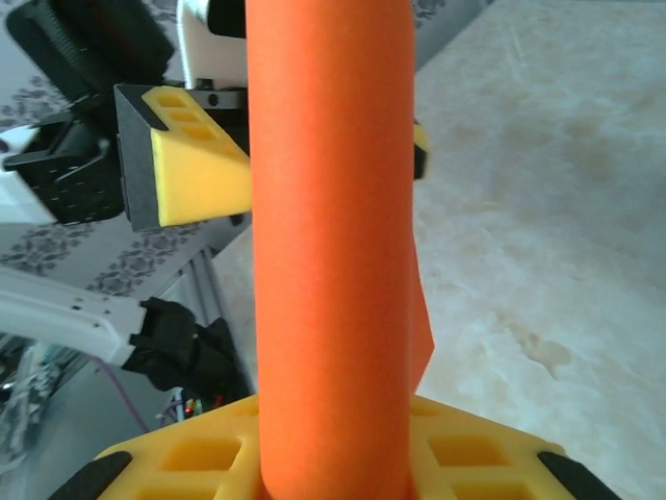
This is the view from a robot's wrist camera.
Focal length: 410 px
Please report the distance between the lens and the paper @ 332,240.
0.051 meters
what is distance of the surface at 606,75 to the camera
0.489 meters
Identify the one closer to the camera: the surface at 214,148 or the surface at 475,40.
The surface at 214,148
